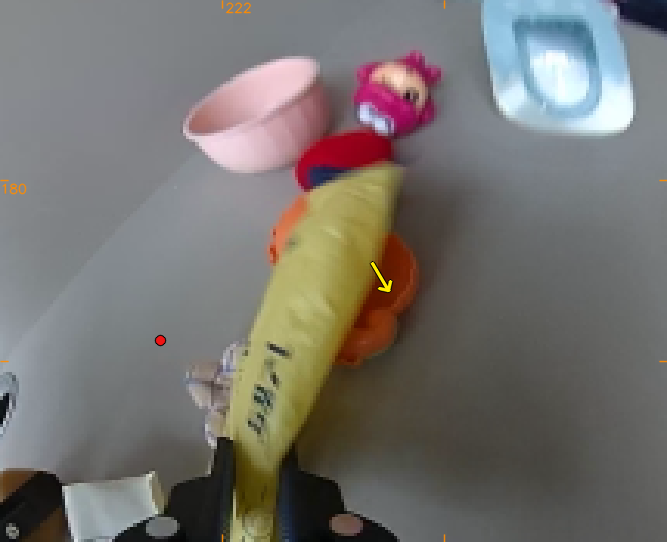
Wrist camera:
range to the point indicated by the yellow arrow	136 mm
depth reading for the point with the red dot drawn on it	186 mm
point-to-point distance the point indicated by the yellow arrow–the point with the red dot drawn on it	118 mm
